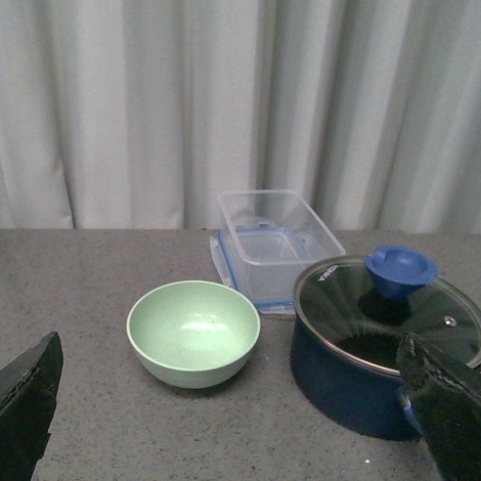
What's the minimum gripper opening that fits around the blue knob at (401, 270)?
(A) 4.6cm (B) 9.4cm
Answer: A
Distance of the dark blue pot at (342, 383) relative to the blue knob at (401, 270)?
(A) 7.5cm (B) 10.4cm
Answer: B
